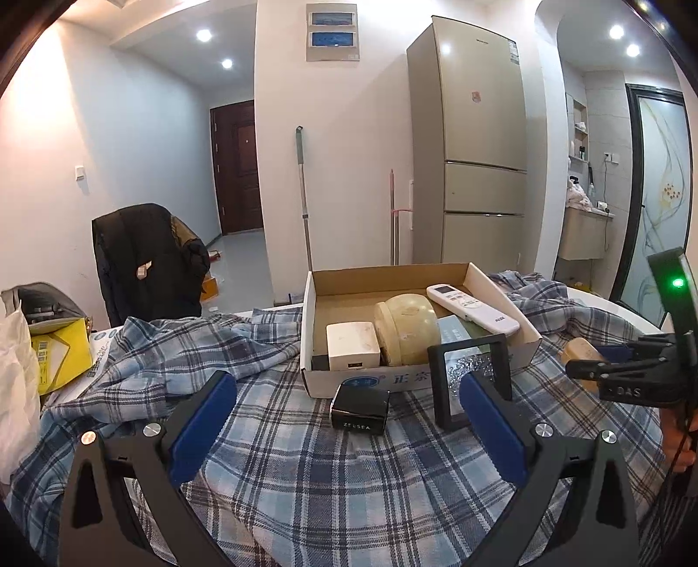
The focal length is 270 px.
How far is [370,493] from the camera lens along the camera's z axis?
14.4 cm

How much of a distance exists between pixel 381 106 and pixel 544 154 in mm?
1052

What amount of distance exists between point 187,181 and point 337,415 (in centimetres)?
357.7

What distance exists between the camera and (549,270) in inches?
59.07

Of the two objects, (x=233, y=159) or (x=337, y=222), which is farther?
(x=233, y=159)

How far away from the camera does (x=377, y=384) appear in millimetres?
219

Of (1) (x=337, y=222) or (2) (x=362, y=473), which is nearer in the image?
(2) (x=362, y=473)

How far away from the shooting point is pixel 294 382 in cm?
24.7

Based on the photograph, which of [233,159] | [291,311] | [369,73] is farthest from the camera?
[233,159]

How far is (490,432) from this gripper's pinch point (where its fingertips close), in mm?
76

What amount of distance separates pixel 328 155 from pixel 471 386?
159.1 cm

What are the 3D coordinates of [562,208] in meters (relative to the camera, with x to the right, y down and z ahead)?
(1.418, -0.570, 1.291)

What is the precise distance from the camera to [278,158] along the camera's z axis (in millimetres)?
1392

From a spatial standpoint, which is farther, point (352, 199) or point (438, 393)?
point (352, 199)

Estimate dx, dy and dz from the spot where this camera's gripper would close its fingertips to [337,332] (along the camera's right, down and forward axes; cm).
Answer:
(-1.1, 0.0, 11.7)

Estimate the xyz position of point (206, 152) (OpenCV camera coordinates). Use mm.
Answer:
(-2144, -2135, 3201)

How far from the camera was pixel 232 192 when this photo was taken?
3731 mm

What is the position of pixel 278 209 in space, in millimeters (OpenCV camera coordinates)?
(-422, -516, 1527)

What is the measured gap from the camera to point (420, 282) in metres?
0.38

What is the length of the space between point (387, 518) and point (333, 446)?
0.236ft

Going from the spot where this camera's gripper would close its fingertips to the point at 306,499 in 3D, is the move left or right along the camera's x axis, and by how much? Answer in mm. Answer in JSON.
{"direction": "left", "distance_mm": 28}

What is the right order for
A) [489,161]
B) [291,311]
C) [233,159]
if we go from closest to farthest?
[291,311], [489,161], [233,159]

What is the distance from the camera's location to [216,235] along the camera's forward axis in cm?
376.6

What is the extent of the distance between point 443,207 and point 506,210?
0.37 meters

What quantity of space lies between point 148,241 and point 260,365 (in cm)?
120.7

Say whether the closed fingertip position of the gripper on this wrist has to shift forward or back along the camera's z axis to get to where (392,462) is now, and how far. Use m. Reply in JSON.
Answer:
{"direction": "forward", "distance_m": 0.036}

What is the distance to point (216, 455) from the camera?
6.30 inches
